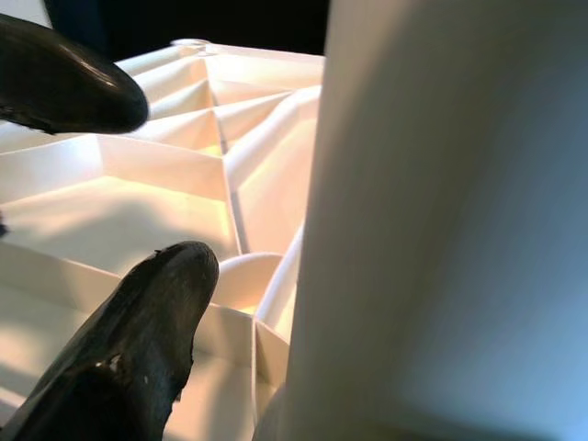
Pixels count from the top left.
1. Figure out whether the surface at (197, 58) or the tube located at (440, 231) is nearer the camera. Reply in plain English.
The tube located at (440, 231) is nearer.
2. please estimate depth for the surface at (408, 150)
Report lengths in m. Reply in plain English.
Around 0.044 m.
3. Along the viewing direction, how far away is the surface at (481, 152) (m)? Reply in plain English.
It's 0.044 m away.
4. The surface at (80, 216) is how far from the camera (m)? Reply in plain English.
0.176 m.
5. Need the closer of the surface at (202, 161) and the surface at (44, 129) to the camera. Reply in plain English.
The surface at (44, 129) is in front.
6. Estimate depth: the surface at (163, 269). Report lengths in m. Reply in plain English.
Its depth is about 0.073 m.
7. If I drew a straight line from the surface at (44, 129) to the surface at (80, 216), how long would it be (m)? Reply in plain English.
I get 0.095 m.
